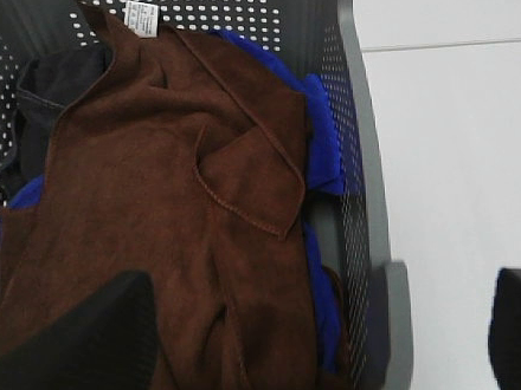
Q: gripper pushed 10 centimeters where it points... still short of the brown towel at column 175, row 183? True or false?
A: True.
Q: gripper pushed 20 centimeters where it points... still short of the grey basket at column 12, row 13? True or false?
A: True.
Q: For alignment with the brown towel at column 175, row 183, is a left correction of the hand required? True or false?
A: True.
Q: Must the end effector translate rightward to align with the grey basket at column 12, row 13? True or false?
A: False.
